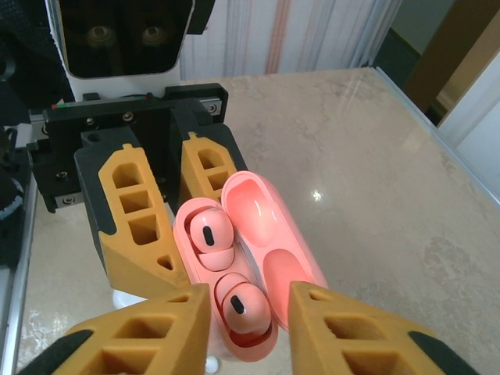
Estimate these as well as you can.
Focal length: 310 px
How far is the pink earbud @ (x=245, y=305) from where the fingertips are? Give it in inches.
About 0.2 inches from the pink earbud @ (x=245, y=305).
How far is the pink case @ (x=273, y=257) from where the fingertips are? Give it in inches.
About 0.7 inches from the pink case @ (x=273, y=257).
